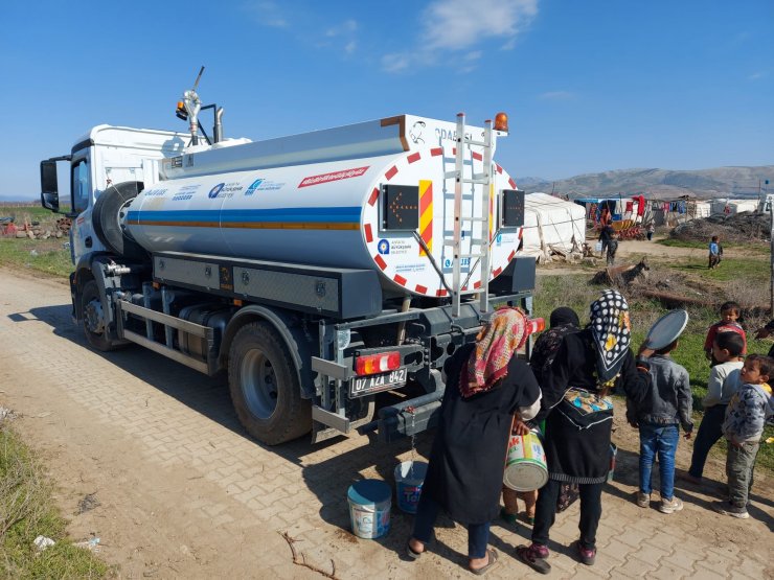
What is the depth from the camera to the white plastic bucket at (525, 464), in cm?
341.6
